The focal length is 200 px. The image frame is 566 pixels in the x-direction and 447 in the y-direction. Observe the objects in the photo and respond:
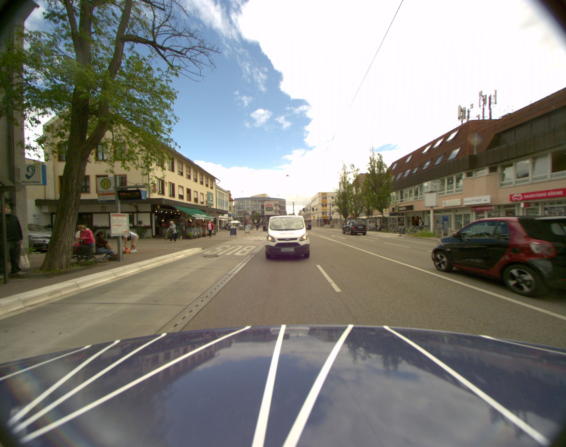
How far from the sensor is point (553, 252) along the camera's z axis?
3369 millimetres

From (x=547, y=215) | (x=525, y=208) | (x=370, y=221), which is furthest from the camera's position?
(x=370, y=221)

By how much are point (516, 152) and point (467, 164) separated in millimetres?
4119

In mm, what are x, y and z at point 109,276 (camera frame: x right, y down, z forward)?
(-5041, 1479, 5751)

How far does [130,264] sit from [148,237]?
13099 mm

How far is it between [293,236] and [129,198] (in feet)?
21.8

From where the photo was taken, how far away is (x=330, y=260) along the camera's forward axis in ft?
28.5

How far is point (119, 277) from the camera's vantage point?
5920 mm

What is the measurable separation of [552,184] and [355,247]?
58.7 feet

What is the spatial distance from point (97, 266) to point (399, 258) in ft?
39.9

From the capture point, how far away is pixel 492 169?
20.3 meters

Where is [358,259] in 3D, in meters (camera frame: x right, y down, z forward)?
(3.21, 1.46, 8.61)

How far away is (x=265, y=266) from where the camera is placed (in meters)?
7.90

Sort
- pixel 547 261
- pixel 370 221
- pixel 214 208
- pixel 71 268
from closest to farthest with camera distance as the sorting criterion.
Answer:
pixel 547 261
pixel 71 268
pixel 214 208
pixel 370 221

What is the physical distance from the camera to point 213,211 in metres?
34.5

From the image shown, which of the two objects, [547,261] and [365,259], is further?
[365,259]

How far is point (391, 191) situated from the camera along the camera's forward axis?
98.7 ft

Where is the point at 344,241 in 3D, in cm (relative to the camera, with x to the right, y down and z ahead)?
(491, 130, 1623)

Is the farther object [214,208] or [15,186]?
[214,208]

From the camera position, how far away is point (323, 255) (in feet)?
32.8

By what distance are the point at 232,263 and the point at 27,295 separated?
5427 mm

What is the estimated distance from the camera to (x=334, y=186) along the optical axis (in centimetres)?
5193
